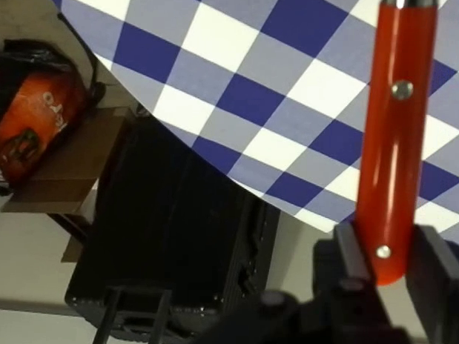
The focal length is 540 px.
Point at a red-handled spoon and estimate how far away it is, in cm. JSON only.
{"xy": [397, 126], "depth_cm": 14.8}
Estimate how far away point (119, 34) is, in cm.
37.3
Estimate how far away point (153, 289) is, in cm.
117.1
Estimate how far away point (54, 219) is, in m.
1.737
